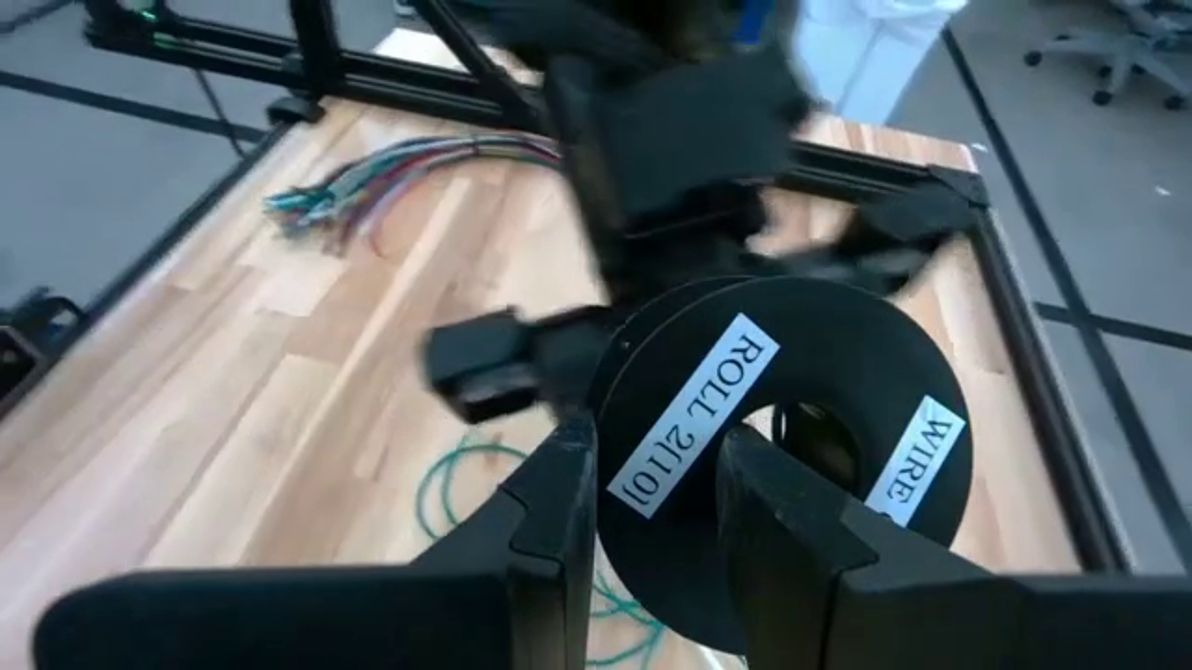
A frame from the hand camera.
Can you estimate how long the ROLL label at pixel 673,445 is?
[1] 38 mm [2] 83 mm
1
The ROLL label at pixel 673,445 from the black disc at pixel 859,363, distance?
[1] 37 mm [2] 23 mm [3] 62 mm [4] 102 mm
1
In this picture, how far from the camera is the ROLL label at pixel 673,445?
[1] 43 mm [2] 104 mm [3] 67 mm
2
